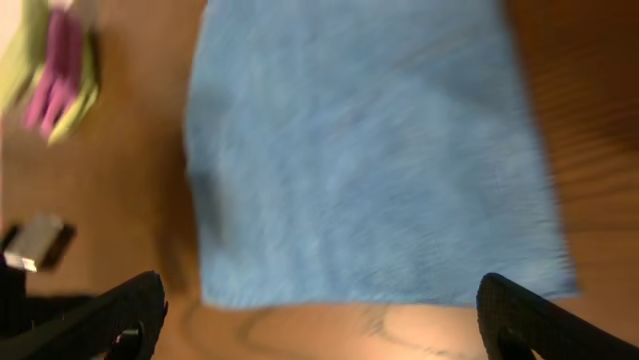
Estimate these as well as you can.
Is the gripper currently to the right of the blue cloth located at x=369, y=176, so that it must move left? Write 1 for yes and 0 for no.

0

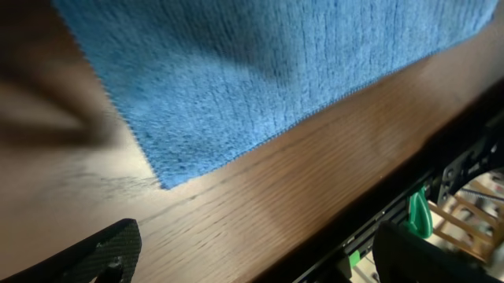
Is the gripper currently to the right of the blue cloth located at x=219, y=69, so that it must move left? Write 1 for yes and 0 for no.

1

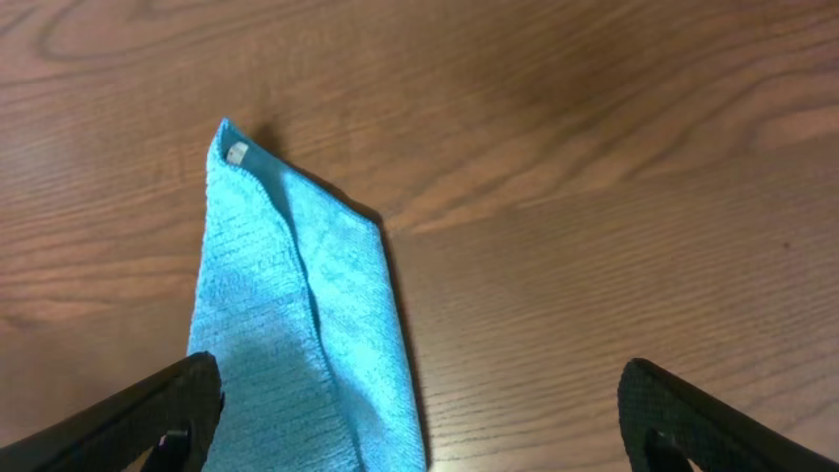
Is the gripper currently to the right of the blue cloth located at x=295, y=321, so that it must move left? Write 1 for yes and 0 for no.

1

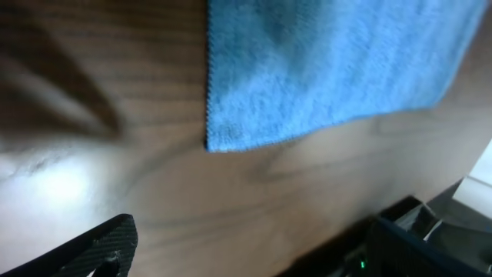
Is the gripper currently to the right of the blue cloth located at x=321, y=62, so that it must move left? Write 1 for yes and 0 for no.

0

